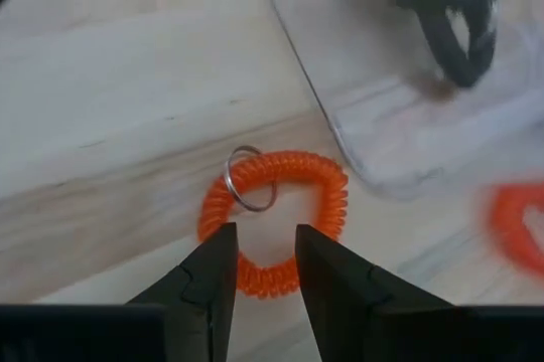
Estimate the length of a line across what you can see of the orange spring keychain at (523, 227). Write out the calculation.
Actual size ≈ 3.4 cm
Edge pixels: (523, 184), (523, 265)
Size in the image = 265 - 184 = 81 px
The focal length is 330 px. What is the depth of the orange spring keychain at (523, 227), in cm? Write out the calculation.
Depth = focal length · actual size / size in the image = 330 · 3.4 / 81 = 13.9 cm
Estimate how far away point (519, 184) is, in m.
0.14
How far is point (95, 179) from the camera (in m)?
0.10
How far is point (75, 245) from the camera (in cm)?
9.8
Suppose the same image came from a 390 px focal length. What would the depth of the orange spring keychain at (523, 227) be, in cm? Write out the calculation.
Depth = focal length · actual size / size in the image = 390 · 3.4 / 81 = 16.4 cm
